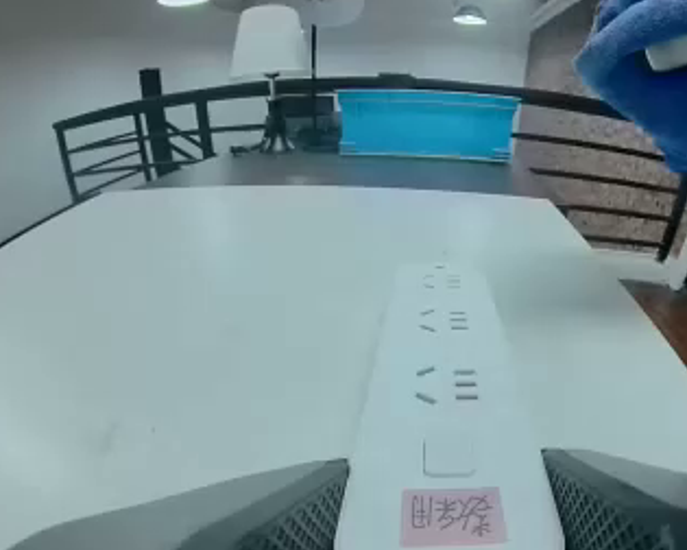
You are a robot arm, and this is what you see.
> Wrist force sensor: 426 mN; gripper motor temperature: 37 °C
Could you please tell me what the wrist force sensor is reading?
It reads 426 mN.
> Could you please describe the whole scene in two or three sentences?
A white power strip with a pink handwritten label lies on a white table, between the dark gripper fingers at the bottom of the view. Behind it are a lamp with a white shade, a bright blue panel-like object and a dark railing. Something fuzzy and blue is at the upper right, next to a white object.
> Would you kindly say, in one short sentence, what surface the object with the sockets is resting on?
It is resting on a white tabletop.
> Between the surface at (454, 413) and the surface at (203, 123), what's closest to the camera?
The surface at (454, 413)
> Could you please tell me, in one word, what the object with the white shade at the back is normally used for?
Lighting
